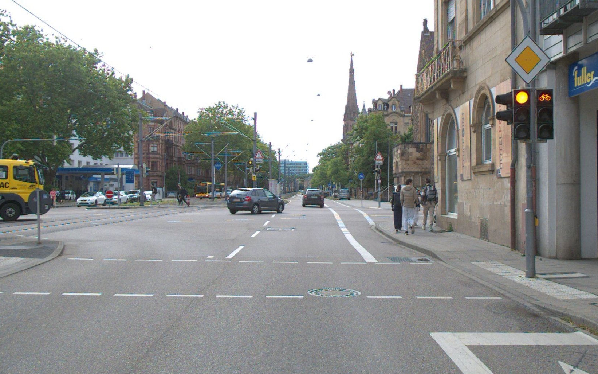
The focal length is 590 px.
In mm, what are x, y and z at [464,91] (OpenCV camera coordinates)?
(5053, -2773, 17724)

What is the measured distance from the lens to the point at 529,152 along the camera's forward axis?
1271cm

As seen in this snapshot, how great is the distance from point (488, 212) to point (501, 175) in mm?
1450

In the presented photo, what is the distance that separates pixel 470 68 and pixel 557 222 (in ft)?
21.1

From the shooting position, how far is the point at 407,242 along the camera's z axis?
55.8 ft

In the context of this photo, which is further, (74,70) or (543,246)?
(74,70)

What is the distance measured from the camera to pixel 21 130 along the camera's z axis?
70.0 metres

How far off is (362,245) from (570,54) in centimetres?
711

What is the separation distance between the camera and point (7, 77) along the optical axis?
68.7 m

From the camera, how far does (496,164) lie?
14.8 meters

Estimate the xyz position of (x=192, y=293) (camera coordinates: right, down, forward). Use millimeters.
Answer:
(-1484, 1418, 8254)

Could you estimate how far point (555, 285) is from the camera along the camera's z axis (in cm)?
903

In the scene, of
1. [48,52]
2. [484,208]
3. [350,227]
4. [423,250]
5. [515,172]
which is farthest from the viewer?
[48,52]

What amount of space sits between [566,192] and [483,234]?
4223mm

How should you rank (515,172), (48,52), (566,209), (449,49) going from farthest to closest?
(48,52), (449,49), (515,172), (566,209)

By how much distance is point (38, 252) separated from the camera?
1259 centimetres

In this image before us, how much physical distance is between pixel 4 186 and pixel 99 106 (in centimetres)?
4792

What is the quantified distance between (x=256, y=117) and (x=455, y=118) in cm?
3289

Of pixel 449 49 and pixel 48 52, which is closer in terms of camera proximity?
pixel 449 49

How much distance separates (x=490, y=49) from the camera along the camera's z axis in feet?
50.2

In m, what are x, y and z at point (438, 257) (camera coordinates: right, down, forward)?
(3.11, 1.51, 13.01)

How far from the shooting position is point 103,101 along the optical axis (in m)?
72.3

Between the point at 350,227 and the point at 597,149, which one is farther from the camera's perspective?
the point at 350,227
